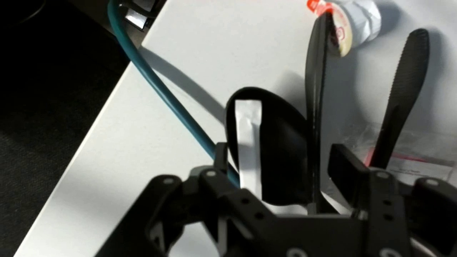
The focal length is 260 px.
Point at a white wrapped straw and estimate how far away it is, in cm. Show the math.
Location: (249, 143)
Opposite edges: (237, 150), (260, 150)
Size in the image = 260 - 237 = 23 px
Actual size ≈ 1.3 cm
Depth = focal length · actual size / size in the image = 260 · 1.3 / 23 = 14.7 cm
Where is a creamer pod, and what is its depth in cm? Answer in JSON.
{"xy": [351, 26], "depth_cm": 15.9}
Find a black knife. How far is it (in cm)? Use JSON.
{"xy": [314, 107], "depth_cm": 17.0}
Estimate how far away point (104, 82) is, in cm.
105.6
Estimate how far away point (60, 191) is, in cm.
22.2
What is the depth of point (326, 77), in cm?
19.3
